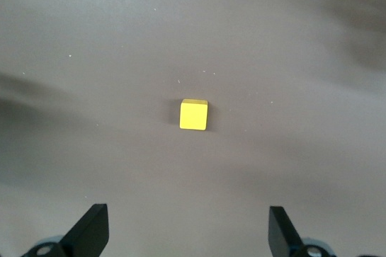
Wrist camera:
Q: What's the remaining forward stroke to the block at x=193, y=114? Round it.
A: That'd be 36 centimetres.
